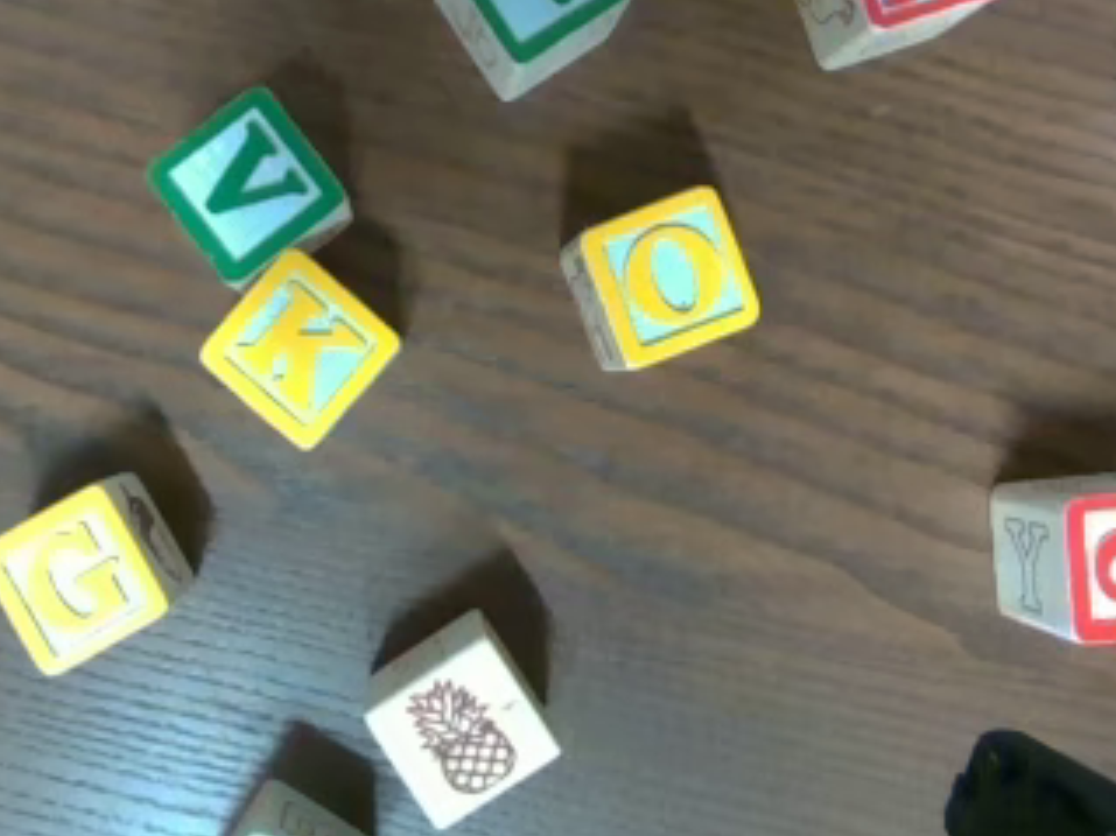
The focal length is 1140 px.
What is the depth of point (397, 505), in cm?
25.8
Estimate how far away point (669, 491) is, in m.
0.26
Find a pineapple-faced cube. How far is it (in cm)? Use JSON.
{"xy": [460, 725], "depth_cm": 22.8}
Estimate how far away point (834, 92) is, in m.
0.26
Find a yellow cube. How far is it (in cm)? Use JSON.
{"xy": [302, 344], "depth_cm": 22.8}
